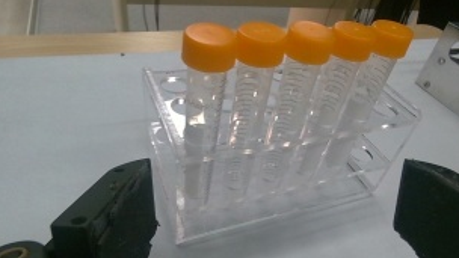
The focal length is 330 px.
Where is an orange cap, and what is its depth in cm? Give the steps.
Position in the image: (209, 38)
Edges: (183, 47), (234, 47)
Size in the image = 234 - 183 = 51 px
True size ≈ 1.9 cm
Depth = focal length · true size / size in the image = 330 · 1.9 / 51 = 12.3 cm
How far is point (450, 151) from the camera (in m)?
0.306
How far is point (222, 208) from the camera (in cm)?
20.7
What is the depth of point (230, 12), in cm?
227.5
